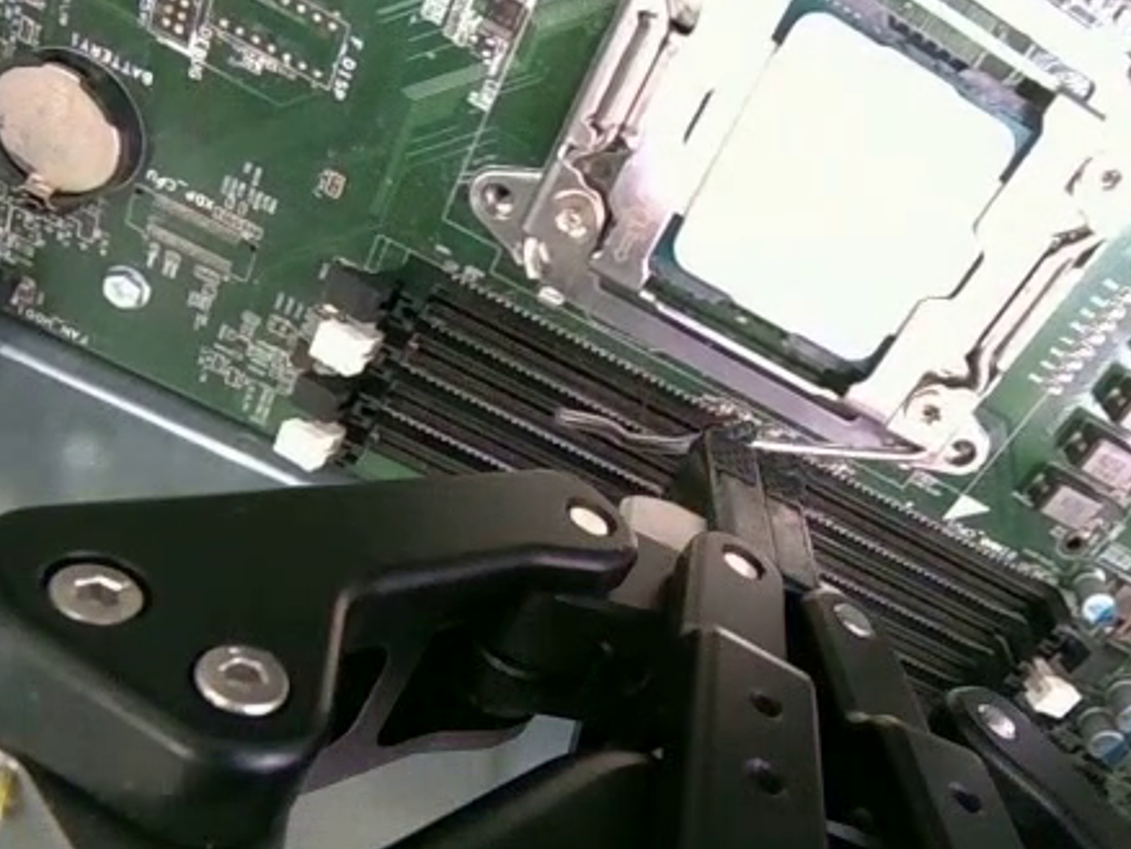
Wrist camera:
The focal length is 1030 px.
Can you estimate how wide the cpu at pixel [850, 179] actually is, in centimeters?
Approx. 4.3 centimeters.
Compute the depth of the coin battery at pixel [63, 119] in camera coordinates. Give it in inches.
Approx. 6.3 inches.
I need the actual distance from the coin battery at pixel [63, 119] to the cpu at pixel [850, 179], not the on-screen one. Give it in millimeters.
Approx. 123 millimeters.
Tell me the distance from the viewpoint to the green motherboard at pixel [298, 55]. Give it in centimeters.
Approx. 15.8 centimeters.
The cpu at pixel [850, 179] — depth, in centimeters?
Approx. 15.6 centimeters.
